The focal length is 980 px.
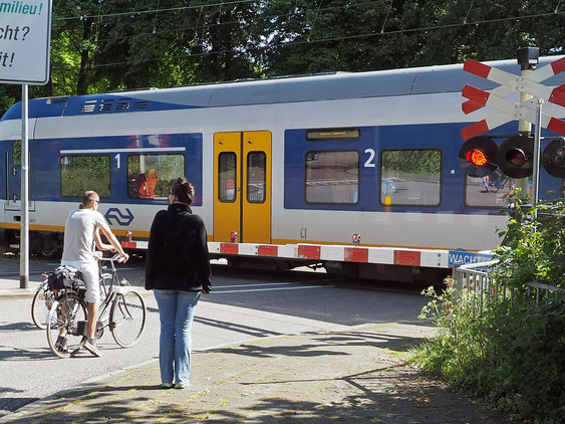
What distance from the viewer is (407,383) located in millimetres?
8339

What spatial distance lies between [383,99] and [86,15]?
1901 cm

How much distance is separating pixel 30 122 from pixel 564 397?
18.4 metres

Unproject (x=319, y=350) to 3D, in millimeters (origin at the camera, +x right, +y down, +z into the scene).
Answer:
(384, 1435, 10207)

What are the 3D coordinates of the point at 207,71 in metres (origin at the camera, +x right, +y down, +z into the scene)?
(-2.48, -4.57, 32.38)

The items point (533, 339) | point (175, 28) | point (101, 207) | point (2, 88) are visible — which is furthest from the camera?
point (2, 88)

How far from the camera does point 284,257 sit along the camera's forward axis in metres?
18.1

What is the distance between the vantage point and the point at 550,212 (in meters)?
7.39

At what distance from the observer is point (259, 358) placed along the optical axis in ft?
31.7

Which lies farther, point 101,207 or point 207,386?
point 101,207

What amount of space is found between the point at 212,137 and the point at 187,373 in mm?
11274

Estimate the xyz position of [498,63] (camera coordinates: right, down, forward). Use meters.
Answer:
(3.31, -2.27, 15.47)

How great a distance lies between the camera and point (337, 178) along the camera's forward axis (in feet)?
56.4

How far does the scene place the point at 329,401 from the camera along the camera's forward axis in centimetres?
751

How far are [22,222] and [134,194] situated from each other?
13.4 feet

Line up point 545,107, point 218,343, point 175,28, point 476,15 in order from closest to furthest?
point 218,343
point 545,107
point 476,15
point 175,28

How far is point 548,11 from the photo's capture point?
26108 mm

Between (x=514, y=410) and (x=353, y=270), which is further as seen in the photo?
(x=353, y=270)

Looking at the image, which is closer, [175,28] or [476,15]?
[476,15]

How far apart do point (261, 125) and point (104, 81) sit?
766 inches

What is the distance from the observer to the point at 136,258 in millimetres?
21553

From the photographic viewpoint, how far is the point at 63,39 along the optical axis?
36.2 meters

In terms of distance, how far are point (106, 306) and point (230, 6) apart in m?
21.2
